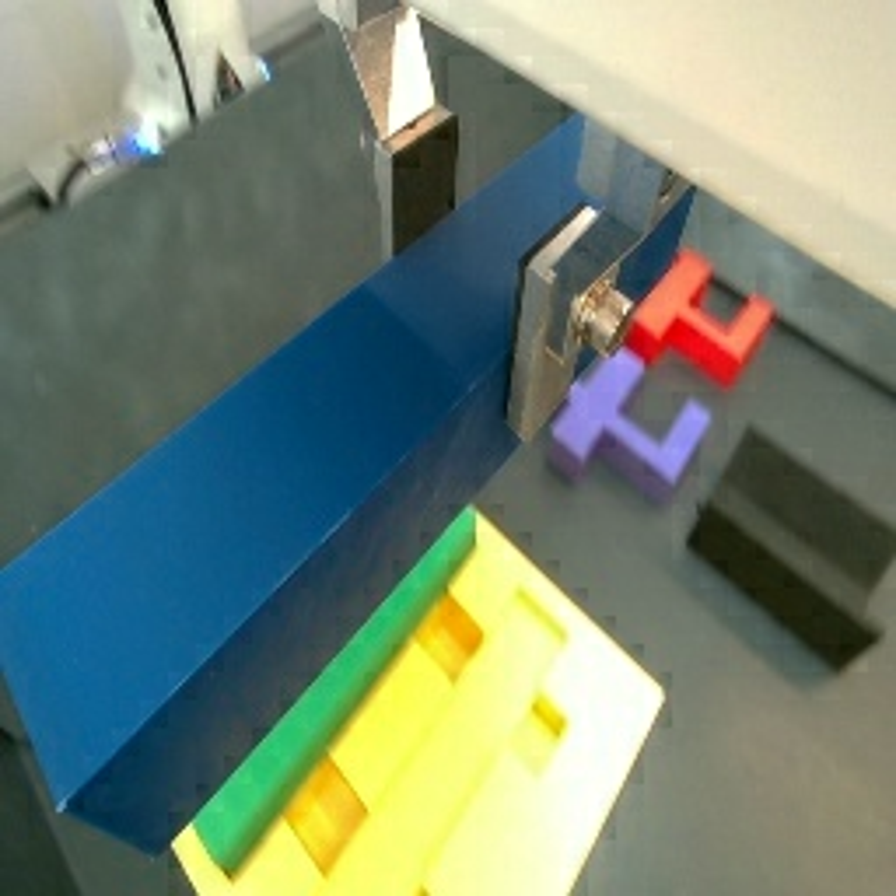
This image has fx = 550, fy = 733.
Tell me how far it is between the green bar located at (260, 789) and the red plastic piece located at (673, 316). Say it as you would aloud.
forty-five centimetres
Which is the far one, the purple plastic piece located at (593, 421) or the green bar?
the purple plastic piece
